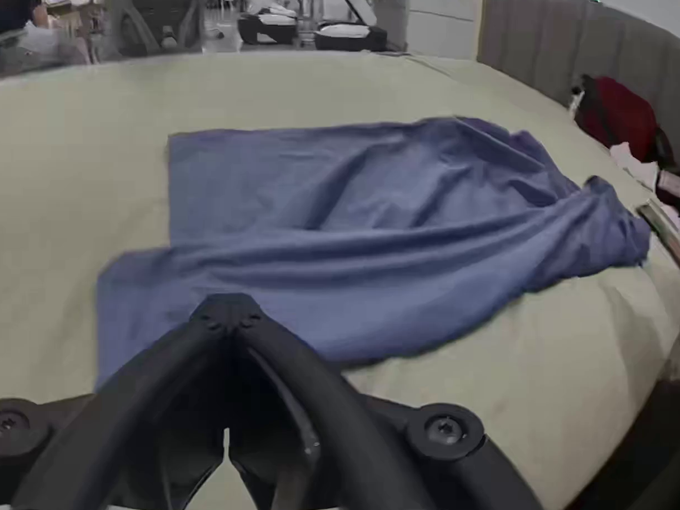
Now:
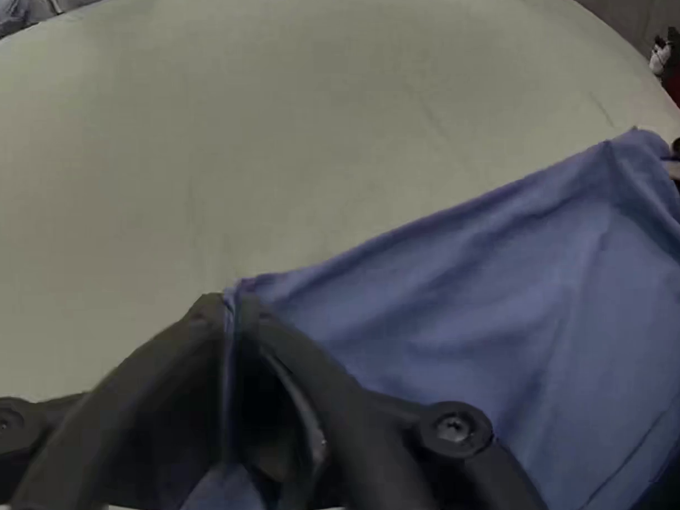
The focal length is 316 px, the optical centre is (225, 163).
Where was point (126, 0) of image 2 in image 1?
[152, 62]
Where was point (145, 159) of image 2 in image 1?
[161, 128]
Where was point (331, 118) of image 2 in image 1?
[260, 120]
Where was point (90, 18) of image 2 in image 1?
[128, 68]
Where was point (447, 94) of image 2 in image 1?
[334, 116]
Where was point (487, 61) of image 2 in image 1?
[377, 104]
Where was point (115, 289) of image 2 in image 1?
[139, 164]
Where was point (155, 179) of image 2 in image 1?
[166, 134]
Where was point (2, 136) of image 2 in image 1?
[70, 117]
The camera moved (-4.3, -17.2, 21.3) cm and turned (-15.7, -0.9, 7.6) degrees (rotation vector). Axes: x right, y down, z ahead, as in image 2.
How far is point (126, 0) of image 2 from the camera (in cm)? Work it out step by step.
Same point in image 1: (152, 62)
Lens distortion: too large to triangulate
Estimated depth ~ 61.7 cm
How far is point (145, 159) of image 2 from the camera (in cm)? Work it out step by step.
Same point in image 1: (161, 128)
Lens distortion: small
Without the rotation = (161, 128) rotated by (15.7, 0.9, -7.6) degrees = (152, 45)
Disparity in y = 45 - 159 = -114 px
Pixels from centre = 45 - 163 = -118 px
Depth = (focal length * move down - pixels from centre * move ahead) / disparity = (316 * (-17.2) - (-118) * 21.3) / (-114) = (-5435.2 - (-2513.4)) / (-114) = -2921.8 / (-114) = 25.6 cm
